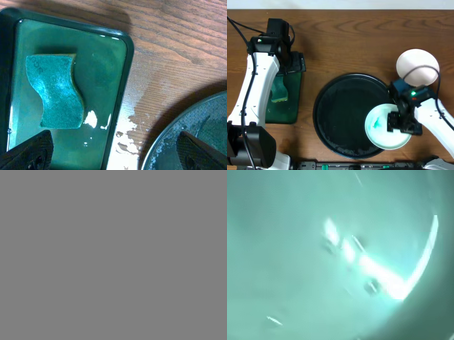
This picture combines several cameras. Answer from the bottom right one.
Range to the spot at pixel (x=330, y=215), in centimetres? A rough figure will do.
Approximately 13 centimetres.
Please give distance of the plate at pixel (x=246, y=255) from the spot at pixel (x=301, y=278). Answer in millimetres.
~25 millimetres
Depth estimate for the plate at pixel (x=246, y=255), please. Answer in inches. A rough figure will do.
Maybe 5 inches.
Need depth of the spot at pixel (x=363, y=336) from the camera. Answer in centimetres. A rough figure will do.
It's 16 centimetres away.
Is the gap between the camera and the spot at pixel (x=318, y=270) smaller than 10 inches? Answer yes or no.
Yes
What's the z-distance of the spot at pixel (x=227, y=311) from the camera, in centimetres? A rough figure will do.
I'd say 15 centimetres.
